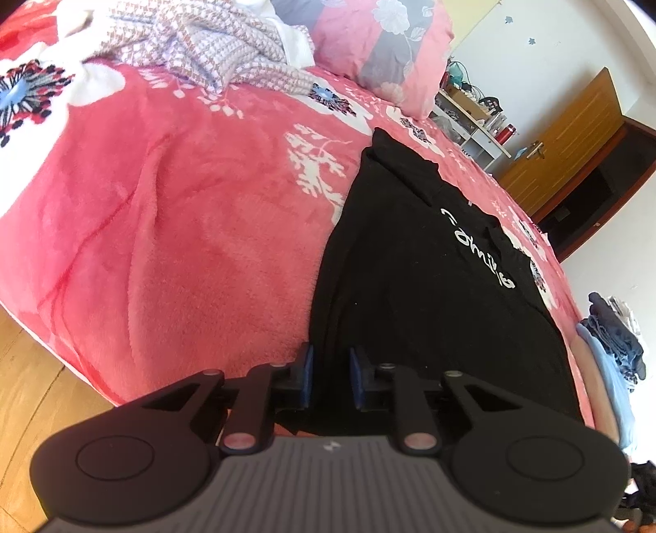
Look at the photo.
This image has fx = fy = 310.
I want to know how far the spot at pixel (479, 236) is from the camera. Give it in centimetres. around 48.6 centimetres
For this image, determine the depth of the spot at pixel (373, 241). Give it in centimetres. around 24.5 centimetres
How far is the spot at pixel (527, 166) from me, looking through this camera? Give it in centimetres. around 196.3 centimetres
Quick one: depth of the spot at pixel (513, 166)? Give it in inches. around 78.6 inches
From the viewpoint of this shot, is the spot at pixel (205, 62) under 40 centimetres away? yep
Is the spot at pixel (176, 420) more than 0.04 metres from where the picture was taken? yep
